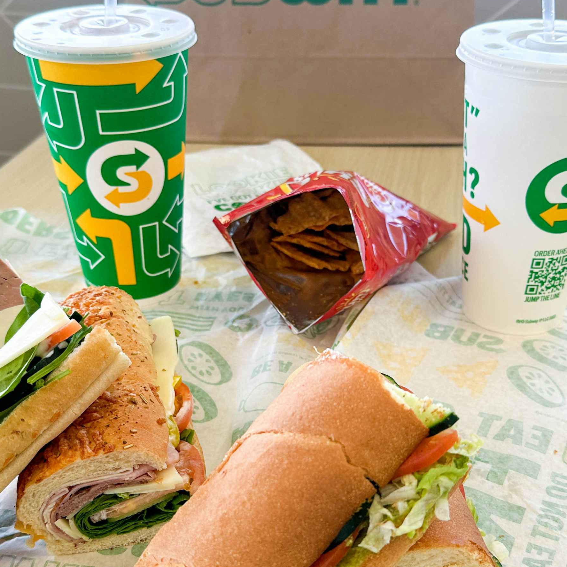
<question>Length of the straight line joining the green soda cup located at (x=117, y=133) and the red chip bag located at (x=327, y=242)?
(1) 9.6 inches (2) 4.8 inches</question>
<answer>(2)</answer>
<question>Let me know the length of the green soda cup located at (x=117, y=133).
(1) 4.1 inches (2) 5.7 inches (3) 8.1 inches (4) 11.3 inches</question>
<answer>(2)</answer>
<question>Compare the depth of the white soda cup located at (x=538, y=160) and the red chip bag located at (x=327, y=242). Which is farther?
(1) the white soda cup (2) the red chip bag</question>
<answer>(2)</answer>
